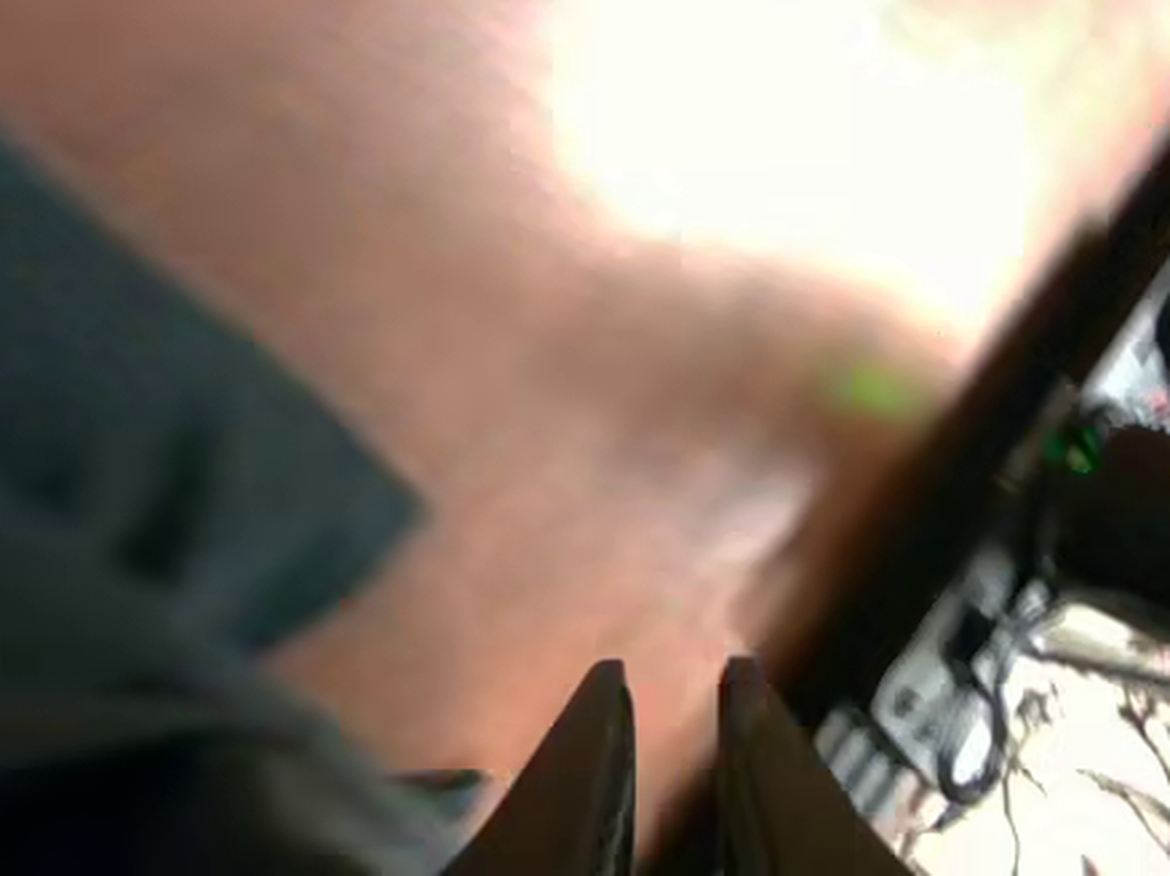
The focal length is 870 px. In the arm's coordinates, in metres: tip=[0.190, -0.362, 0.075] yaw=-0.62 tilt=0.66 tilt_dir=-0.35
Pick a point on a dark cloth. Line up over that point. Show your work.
Dark cloth: pixel (68, 503)
Where the gripper would land: (400, 470)
Error right in the picture ≈ -0.051 m
Error up in the picture ≈ 0.008 m, after correcting for the viewing angle (in raw pixels, the point is below the landing spot)
Picture right, in the arm's axes = (cos(yaw), sin(yaw)) = (cos(-0.62), sin(-0.62)) = (0.814, -0.581)
Picture up, in the arm's axes = (-sin(yaw), cos(yaw)) = (0.581, 0.814)
Move = error right × picture right + error up × picture up = -0.051 × (0.814, -0.581) + 0.008 × (0.581, 0.814) = (-0.037, 0.036) m
Target = tip + move = (0.190, -0.362) + (-0.037, 0.036) = (0.153, -0.326) m
Distance to move = √((-0.037)² + 0.036²) = 0.052 m
Already lined up (within 0.02 m)? 0.052 ≥ 0.02, so no
